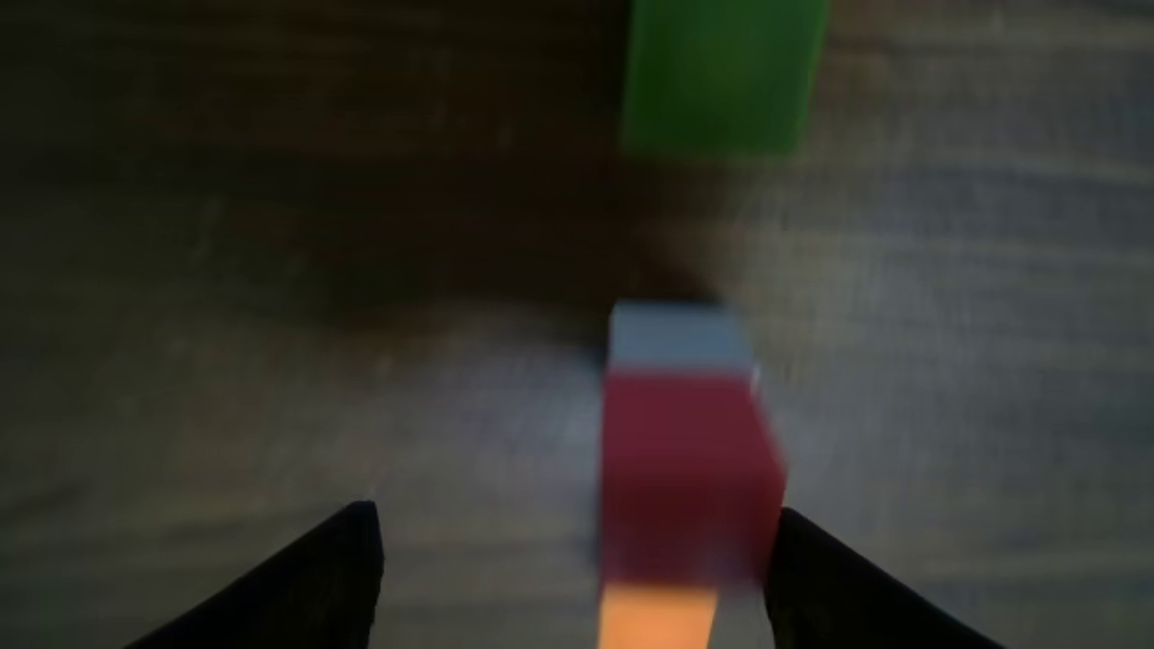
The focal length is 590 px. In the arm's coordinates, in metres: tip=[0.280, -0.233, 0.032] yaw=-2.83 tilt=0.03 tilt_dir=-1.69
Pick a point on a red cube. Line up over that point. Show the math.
Red cube: at (686, 478)
Spot straight below the gripper: (574, 400)
Error right in the picture ≈ 0.016 m
Error up in the picture ≈ 0.021 m (as if seen from straight overhead; perspective puts the point's pixel below the landing spot)
Picture right, in the arm's axes = (cos(yaw), sin(yaw)) = (cos(-2.83), sin(-2.83)) = (-0.952, -0.307)
Picture up, in the arm's axes = (-sin(yaw), cos(yaw)) = (0.307, -0.952)
Move = error right × picture right + error up × picture up = 0.016 × (-0.952, -0.307) + 0.021 × (0.307, -0.952) = (-0.009, -0.025) m
Goal = tip + move = (0.280, -0.233) + (-0.009, -0.025) = (0.271, -0.258) m
Length of the move = √((-0.009)² + (-0.025)²) = 0.027 m
Already lined up (within 0.02 m)? 0.027 ≥ 0.02, so no
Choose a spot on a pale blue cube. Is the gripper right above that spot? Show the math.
Pale blue cube: at (680, 338)
Spot straight below the gripper: (574, 400)
Error right in the picture ≈ 0.020 m
Error up in the picture ≈ 0.023 m
Picture right, in the arm's axes = (cos(yaw), sin(yaw)) = (cos(-2.83), sin(-2.83)) = (-0.952, -0.307)
Picture up, in the arm's axes = (-sin(yaw), cos(yaw)) = (0.307, -0.952)
Move = error right × picture right + error up × picture up = 0.020 × (-0.952, -0.307) + 0.023 × (0.307, -0.952) = (-0.012, -0.028) m
Goal = tip + move = (0.280, -0.233) + (-0.012, -0.028) = (0.268, -0.261) m
Length of the move = √((-0.012)² + (-0.028)²) = 0.030 m
Lined up (within 0.02 m)? 0.030 ≥ 0.02, so no
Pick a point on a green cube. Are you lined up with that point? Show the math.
Green cube: at (723, 73)
Spot straight below the gripper: (574, 400)
Error right in the picture ≈ 0.021 m
Error up in the picture ≈ 0.070 m
Picture right, in the arm's axes = (cos(yaw), sin(yaw)) = (cos(-2.83), sin(-2.83)) = (-0.952, -0.307)
Picture up, in the arm's axes = (-sin(yaw), cos(yaw)) = (0.307, -0.952)
Move = error right × picture right + error up × picture up = 0.021 × (-0.952, -0.307) + 0.070 × (0.307, -0.952) = (0.001, -0.073) m
Goal = tip + move = (0.280, -0.233) + (0.001, -0.073) = (0.281, -0.306) m
Length of the move = √(0.001² + (-0.073)²) = 0.073 m
Lined up (within 0.02 m)? 0.073 ≥ 0.02, so no
